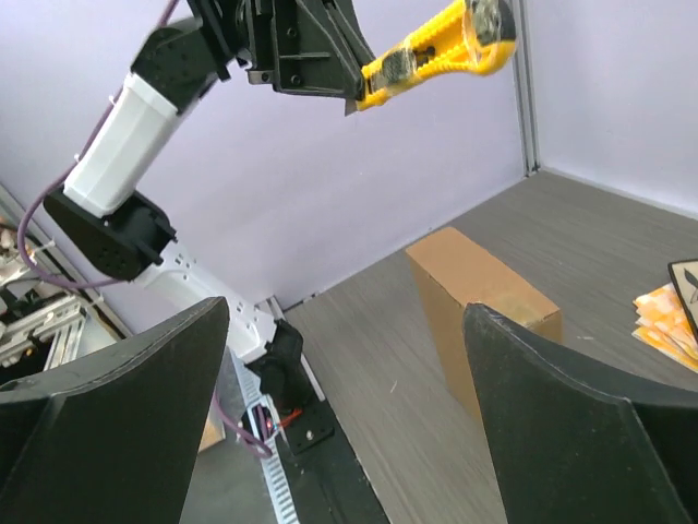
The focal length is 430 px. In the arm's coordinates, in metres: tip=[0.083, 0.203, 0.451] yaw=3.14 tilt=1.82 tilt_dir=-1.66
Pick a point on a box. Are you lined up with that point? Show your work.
Box: pixel (456, 273)
Where the gripper would land if lowered vertically: below the image
Error right in the image ≈ 0.053 m
Error up in the image ≈ 0.229 m
Image right, in the arm's axes = (cos(yaw), sin(yaw)) = (cos(3.14), sin(3.14)) = (-1.000, 0.002)
Image up, in the arm's axes = (-sin(yaw), cos(yaw)) = (-0.002, -1.000)
Move = error right × image right + error up × image up = 0.053 × (-1.000, 0.002) + 0.229 × (-0.002, -1.000) = (-0.053, -0.229) m
Target = tip + move = (0.083, 0.203) + (-0.053, -0.229) = (0.030, -0.026) m
Length of the move = √((-0.053)² + (-0.229)²) = 0.235 m
Lined up (within 0.02 m)? 0.235 ≥ 0.02, so no
